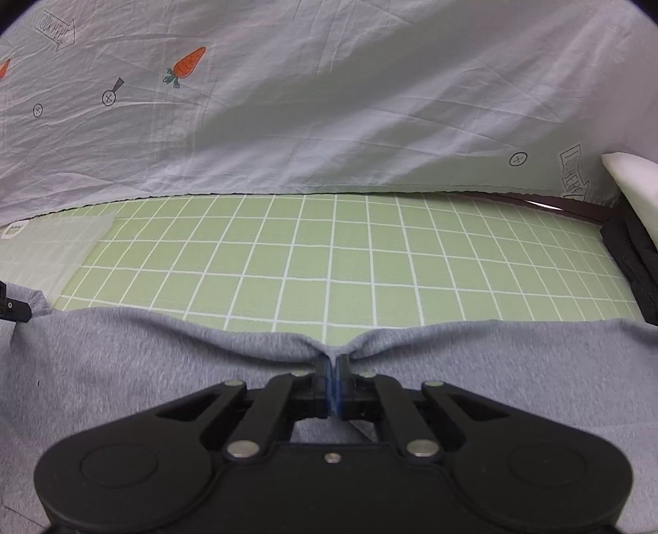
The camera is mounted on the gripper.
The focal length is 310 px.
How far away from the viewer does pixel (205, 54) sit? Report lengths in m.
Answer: 0.281 meters
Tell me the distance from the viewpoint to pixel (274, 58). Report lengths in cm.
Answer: 28.1 centimeters
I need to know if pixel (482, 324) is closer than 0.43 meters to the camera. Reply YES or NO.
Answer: YES
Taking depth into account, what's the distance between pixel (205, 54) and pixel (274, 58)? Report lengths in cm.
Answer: 9.8 centimeters
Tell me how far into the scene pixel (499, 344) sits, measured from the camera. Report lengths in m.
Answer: 0.219 meters
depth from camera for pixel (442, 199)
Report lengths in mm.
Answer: 385 millimeters
